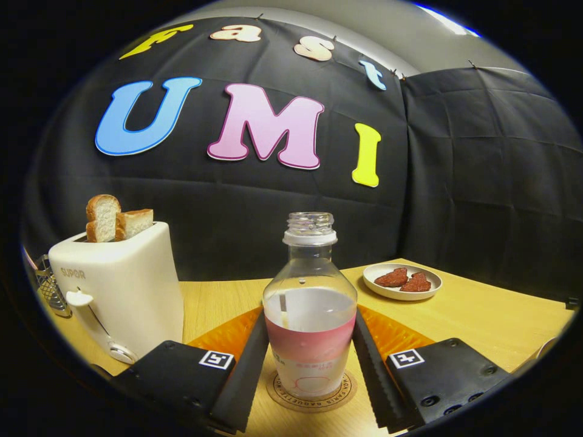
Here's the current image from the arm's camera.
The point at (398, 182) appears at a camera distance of 89 cm.
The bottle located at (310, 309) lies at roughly 10 cm from the camera.
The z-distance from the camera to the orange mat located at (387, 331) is 9 cm.
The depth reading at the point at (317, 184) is 62 cm.
